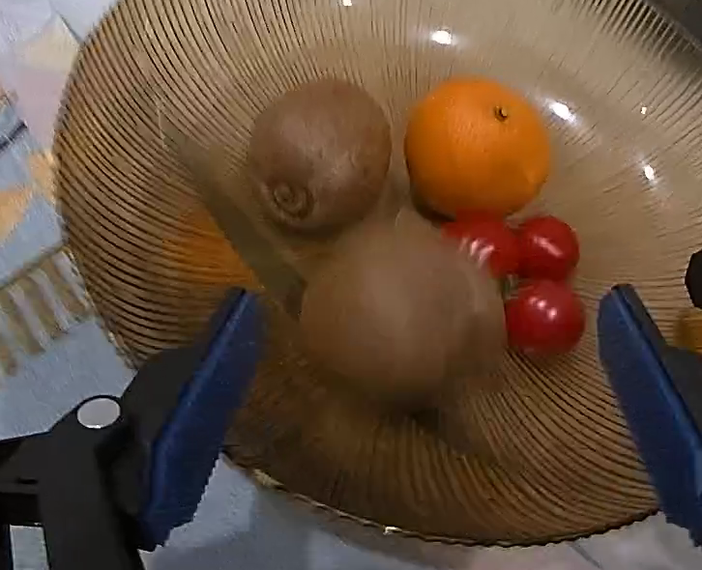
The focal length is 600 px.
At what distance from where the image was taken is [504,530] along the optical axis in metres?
0.133

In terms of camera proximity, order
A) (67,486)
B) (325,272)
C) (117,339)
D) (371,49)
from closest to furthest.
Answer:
(67,486)
(117,339)
(325,272)
(371,49)

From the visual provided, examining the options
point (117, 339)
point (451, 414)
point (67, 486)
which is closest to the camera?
point (67, 486)

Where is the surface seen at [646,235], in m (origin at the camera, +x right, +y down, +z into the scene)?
(0.127, -0.017, 0.237)

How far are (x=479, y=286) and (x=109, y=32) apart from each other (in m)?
0.146

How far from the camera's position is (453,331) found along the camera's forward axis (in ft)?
0.536

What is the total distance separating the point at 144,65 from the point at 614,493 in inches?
8.13

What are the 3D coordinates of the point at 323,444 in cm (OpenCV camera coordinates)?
(-0.9, 4.9, 17.6)

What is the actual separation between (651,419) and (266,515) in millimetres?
118

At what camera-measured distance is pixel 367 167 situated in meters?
0.207

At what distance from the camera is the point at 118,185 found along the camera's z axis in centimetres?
17.9

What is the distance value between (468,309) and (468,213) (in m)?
0.065

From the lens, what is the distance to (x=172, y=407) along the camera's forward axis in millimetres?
85

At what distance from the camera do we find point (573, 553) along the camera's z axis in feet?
0.570

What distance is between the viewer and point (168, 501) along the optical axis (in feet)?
0.247

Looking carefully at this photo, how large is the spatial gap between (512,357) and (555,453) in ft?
0.134

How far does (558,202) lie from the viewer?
0.254 meters

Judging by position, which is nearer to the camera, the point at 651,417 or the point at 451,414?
the point at 651,417

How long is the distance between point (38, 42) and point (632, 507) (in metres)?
0.299

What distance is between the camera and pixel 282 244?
0.225 metres

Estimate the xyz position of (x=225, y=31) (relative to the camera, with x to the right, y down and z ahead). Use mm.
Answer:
(-54, -101, 226)

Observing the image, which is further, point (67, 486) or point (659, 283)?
point (659, 283)
